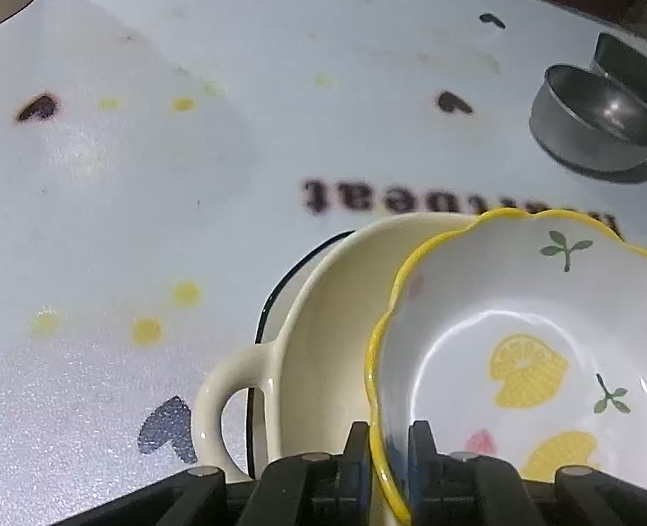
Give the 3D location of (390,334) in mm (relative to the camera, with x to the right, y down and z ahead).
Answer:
(22, 23, 169)

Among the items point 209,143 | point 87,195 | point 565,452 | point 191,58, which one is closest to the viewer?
point 565,452

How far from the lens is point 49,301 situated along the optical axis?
0.752 feet

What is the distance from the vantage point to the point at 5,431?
0.192 metres

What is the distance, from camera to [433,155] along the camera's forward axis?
0.328 meters

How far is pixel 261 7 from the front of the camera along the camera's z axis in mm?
398

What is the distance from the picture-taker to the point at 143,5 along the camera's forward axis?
38.0cm

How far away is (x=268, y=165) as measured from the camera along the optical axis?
0.977 ft

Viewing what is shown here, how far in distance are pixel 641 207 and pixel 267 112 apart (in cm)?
28.4

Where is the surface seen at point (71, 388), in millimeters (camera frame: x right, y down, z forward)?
(-114, 52, 209)

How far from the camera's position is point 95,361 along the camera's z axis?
0.218 meters

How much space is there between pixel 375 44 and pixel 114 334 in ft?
0.975

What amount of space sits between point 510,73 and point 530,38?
9.4 centimetres

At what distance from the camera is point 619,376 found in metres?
0.184

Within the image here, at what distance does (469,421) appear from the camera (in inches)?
6.72

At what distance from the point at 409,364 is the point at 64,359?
155 mm

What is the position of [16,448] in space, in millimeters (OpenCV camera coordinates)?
(-138, 76, 189)

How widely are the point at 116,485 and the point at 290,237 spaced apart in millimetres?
149

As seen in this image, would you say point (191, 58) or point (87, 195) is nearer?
point (87, 195)

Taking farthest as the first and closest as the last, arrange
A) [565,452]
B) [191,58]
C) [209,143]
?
[191,58], [209,143], [565,452]

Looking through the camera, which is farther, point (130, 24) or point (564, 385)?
point (130, 24)

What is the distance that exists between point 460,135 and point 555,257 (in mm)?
176

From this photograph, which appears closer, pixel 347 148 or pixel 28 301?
pixel 28 301
